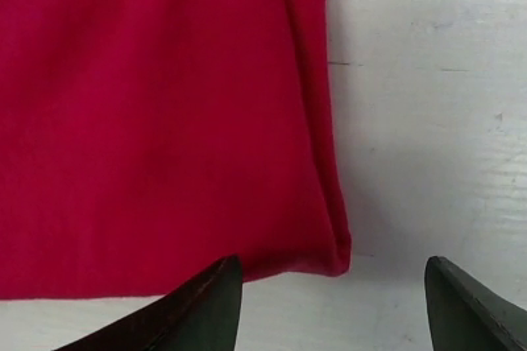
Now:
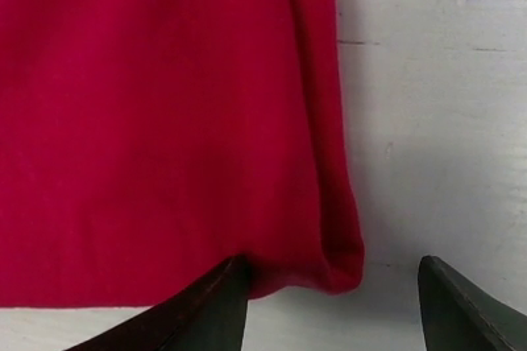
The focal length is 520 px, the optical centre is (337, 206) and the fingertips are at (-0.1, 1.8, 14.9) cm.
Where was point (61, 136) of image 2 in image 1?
[84, 144]
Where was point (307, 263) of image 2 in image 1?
[304, 253]
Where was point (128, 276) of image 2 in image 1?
[141, 268]
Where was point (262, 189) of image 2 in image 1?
[262, 189]
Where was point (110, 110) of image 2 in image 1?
[129, 121]
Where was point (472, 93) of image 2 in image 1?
[440, 105]
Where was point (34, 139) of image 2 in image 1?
[60, 147]
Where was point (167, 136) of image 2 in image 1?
[180, 144]
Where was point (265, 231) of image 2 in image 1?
[267, 226]
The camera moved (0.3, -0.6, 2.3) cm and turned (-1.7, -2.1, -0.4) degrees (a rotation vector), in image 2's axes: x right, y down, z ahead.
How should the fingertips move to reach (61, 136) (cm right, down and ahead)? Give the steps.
In image 1: (84, 144)
Lens distortion: small
Corrected for the turn = (84, 144) rotated by (1.7, 2.1, 0.4) degrees = (107, 128)
Shift in x = 107 - 61 = 46 px
Pixels from centre = 107 - 337 = -230 px
Depth = (focal length × move right - pixels from centre × move ahead) / shift = (520 × 0.3 - (-230) × 2.3) / 46 = (156 - (-529)) / 46 = 685 / 46 = 14.9 cm
Right of the camera = (x - centre x) × depth / focal length = (61 - 337) × 14.9 / 520 = -7.9 cm
Down from the camera = (y - centre y) × depth / focal length = (136 - 206) × 14.9 / 520 = -2.0 cm
Offset = (right, down, depth) - fingertips = (-7.9, -2.0, 14.9) - (-0.1, 1.8, 14.9) = (-7.8, -3.8, 0.0) cm
Between the fingers? no
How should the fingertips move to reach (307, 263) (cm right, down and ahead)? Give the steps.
In image 1: (304, 253)
Lens distortion: small
Corrected for the turn = (304, 253) rotated by (1.7, 2.1, 0.4) degrees = (323, 237)
Shift in y = 237 - 263 = -26 px
Pixels from centre = 237 - 206 = 31 px
Depth = (focal length × move down - pixels from centre × move ahead) / shift = (520 × (-0.6) - 31 × 2.3) / (-26) = (-312 - 71.3) / (-26) = -383.3 / (-26) = 14.7 cm
Right of the camera = (x - centre x) × depth / focal length = (307 - 337) × 14.7 / 520 = -0.8 cm
Down from the camera = (y - centre y) × depth / focal length = (263 - 206) × 14.7 / 520 = 1.6 cm
Offset = (right, down, depth) - fingertips = (-0.8, 1.6, 14.7) - (-0.1, 1.8, 14.9) = (-0.7, -0.2, -0.2) cm
Between the fingers? yes
